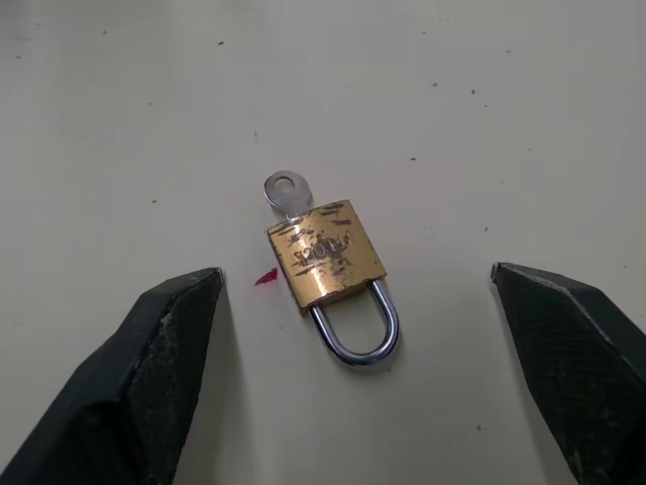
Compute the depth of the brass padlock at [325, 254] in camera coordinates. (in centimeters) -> approx. 9.9 cm
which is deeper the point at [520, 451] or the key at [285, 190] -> the key at [285, 190]
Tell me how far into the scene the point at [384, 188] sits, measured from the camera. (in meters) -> approx. 0.118 m
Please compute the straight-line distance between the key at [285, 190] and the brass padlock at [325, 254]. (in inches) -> approx. 1.1 in
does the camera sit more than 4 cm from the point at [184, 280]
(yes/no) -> yes
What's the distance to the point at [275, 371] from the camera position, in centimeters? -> approx. 9.6 cm
